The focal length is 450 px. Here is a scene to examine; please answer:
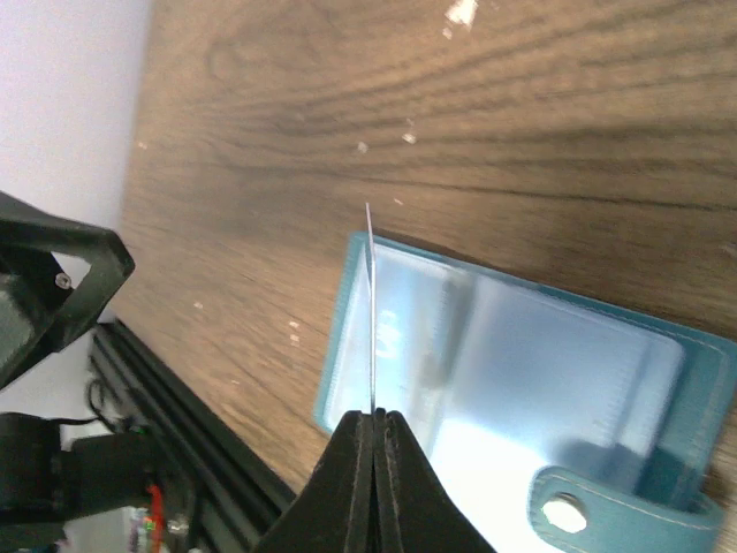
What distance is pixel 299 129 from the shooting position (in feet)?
0.924

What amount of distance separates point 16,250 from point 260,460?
187 mm

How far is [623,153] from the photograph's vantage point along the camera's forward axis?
14.3cm

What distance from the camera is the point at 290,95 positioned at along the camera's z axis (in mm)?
293

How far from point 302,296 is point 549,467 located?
0.168 m

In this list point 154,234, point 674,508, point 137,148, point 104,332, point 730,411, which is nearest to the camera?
point 674,508

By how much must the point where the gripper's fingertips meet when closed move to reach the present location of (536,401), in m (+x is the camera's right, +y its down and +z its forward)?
(0.053, 0.006, 0.049)

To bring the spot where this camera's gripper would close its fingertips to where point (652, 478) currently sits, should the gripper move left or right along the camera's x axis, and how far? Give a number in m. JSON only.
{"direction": "right", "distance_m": 0.042}

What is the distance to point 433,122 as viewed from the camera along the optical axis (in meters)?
0.203

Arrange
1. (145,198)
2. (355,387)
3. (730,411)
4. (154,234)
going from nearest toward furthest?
(730,411), (355,387), (154,234), (145,198)

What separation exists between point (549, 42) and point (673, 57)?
4.4cm

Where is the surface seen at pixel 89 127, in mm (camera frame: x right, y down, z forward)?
(-361, -194, 579)

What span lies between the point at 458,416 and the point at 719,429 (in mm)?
78

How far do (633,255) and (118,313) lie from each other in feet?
1.832

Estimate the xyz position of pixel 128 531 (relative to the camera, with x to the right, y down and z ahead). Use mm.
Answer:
(-42, 45, 79)

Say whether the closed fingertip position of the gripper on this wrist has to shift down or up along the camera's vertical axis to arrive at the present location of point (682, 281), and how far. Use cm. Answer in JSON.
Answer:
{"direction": "up", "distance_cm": 3.3}

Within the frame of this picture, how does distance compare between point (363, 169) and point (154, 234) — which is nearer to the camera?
point (363, 169)

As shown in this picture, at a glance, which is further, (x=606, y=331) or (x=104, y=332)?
(x=104, y=332)

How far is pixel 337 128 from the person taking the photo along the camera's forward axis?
25.4 cm

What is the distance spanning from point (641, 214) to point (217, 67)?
0.363 m

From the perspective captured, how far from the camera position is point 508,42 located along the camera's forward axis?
0.582 ft

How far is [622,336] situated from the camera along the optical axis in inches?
5.06

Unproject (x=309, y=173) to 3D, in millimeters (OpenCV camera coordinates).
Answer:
(-34, -62, 270)

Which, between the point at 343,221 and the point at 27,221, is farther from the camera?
the point at 343,221

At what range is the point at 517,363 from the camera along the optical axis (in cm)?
15.0

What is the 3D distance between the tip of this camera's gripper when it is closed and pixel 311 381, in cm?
16.3

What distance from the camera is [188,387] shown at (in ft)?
1.245
